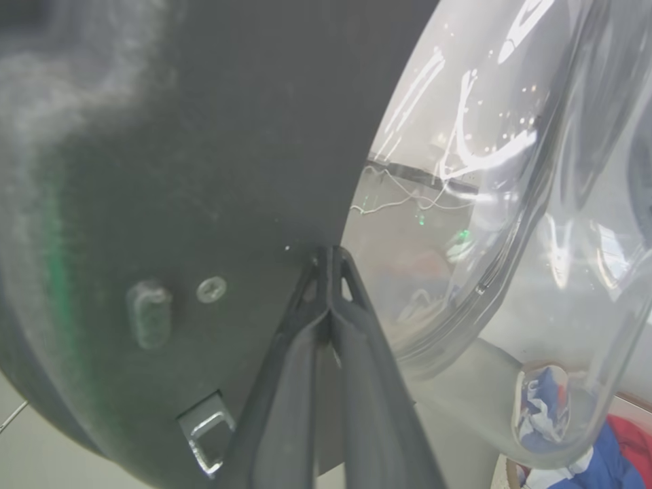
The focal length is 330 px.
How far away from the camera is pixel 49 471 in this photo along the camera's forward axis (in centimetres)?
52.0

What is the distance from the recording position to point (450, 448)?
1.695 feet

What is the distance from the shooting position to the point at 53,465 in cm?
52.7

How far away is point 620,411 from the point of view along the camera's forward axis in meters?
0.434

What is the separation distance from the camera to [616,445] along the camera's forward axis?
1.393 feet

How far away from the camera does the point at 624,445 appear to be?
16.65 inches

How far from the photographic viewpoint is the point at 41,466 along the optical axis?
52.5 cm

